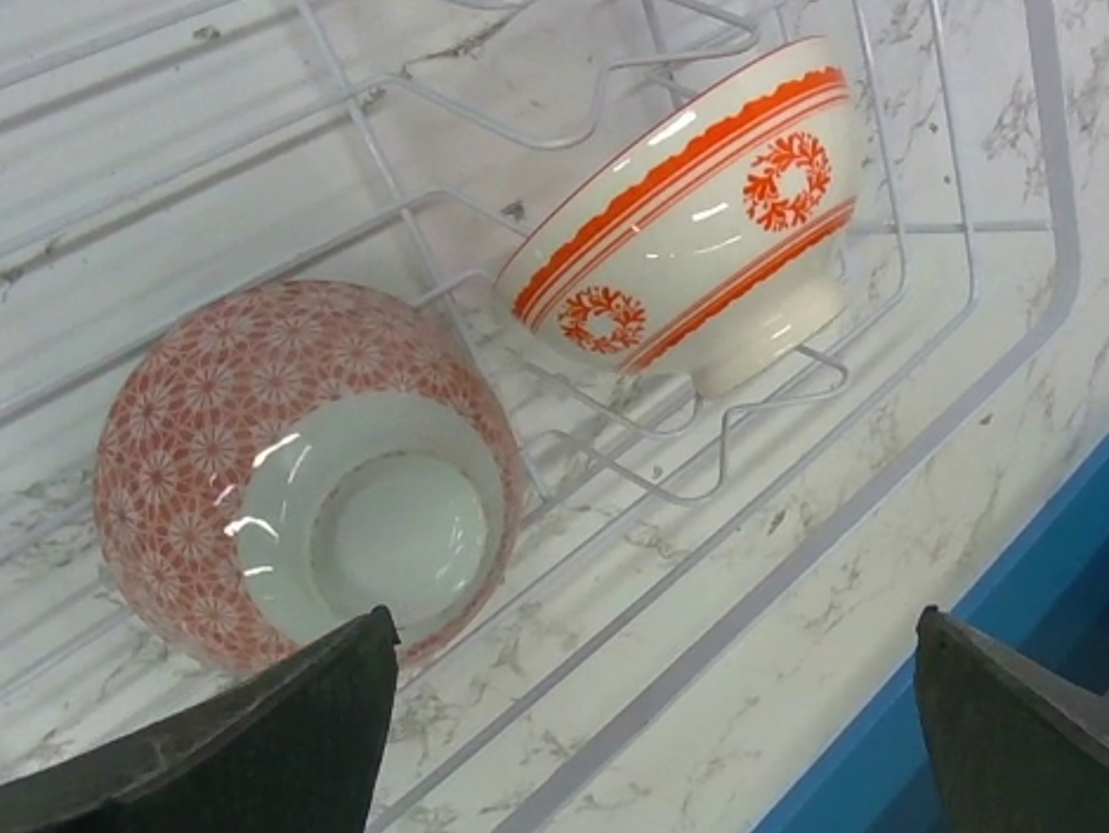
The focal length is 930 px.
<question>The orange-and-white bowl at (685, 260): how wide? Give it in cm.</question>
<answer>My estimate is 9.2 cm.</answer>
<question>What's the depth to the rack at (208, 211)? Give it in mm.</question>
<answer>Depth: 250 mm.</answer>
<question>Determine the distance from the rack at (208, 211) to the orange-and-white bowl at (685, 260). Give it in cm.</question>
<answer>It comes to 13.7 cm.</answer>
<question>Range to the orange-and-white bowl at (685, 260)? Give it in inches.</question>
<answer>8.4 in or so.</answer>
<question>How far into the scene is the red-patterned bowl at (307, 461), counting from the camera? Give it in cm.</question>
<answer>21.1 cm or so.</answer>
